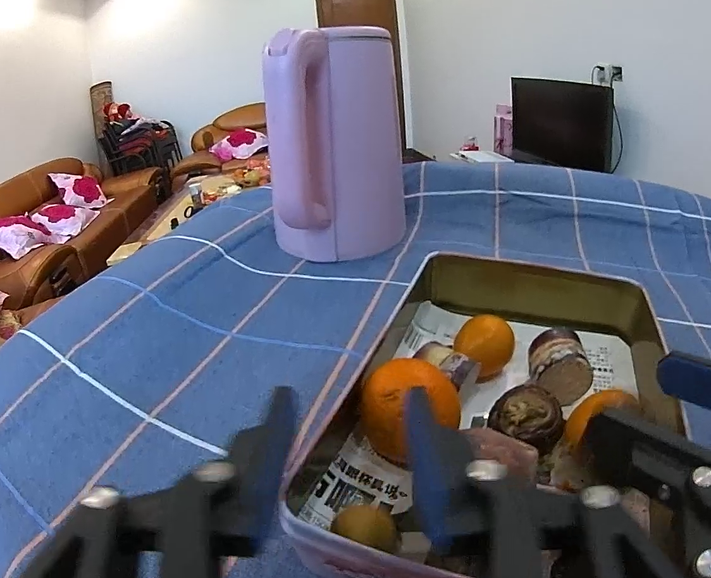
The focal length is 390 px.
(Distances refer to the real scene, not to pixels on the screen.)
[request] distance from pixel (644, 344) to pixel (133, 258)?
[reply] 16.6in
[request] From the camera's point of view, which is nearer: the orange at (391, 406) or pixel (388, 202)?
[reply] the orange at (391, 406)
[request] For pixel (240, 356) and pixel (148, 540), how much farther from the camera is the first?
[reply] 7.2in
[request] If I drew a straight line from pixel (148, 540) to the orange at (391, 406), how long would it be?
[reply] 4.2in
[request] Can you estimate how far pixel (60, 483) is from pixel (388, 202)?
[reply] 13.6in
